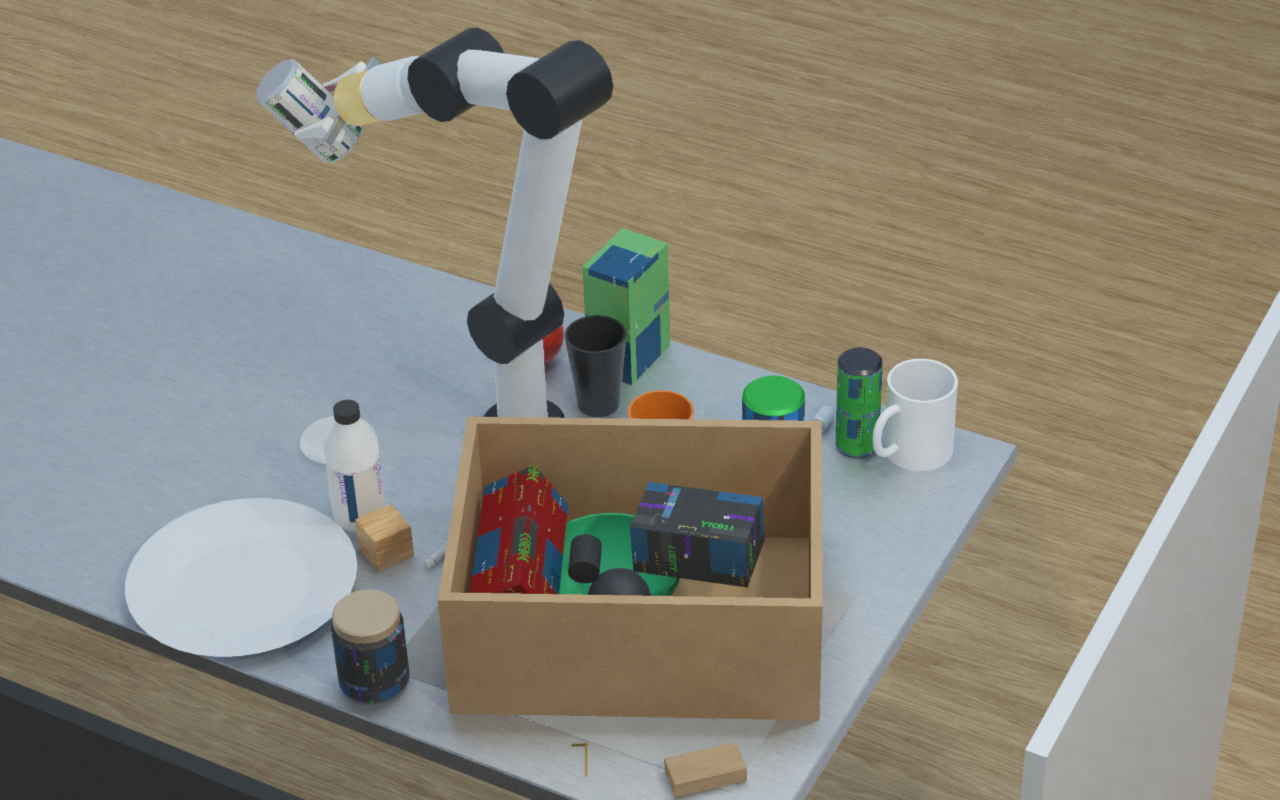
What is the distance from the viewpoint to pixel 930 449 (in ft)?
9.978

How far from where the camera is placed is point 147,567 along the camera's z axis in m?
2.942

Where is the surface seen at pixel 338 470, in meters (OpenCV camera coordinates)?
(-0.345, 0.081, 2.926)

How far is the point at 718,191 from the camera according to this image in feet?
16.004

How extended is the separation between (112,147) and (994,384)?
183.6 cm

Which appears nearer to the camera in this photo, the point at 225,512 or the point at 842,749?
the point at 225,512

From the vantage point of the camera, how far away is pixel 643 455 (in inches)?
114.30

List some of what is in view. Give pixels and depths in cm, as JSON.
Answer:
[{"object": "block", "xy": [705, 769], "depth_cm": 267.1}, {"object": "jar", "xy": [369, 646], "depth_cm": 272.8}]

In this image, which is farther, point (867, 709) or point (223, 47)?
point (223, 47)

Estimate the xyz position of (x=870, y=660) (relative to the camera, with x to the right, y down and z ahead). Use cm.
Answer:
(25.4, 28.7, 281.7)

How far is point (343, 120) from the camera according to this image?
9.837 feet

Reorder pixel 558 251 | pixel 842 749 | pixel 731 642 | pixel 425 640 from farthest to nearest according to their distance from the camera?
1. pixel 558 251
2. pixel 842 749
3. pixel 425 640
4. pixel 731 642

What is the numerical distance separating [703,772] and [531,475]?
1.331 feet

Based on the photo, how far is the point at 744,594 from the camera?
2.900 metres

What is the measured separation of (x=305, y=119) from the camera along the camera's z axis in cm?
304.2

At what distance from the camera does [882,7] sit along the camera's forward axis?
17.679ft

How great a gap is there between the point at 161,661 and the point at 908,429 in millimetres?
1440

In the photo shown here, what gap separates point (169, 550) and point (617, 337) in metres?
0.600
